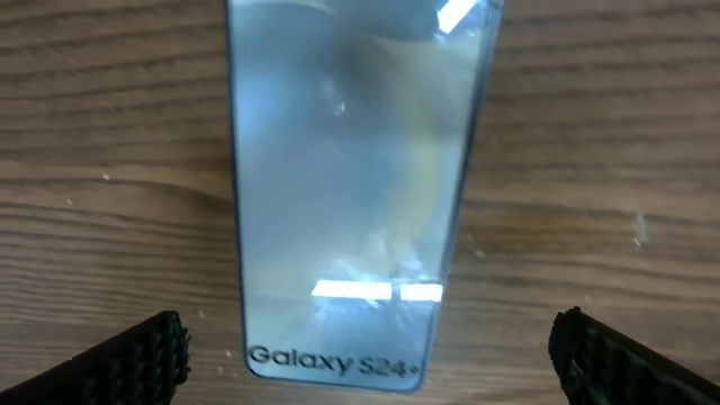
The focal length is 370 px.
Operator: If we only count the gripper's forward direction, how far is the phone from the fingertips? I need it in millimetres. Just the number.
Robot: 38
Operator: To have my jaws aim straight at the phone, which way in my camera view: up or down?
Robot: up
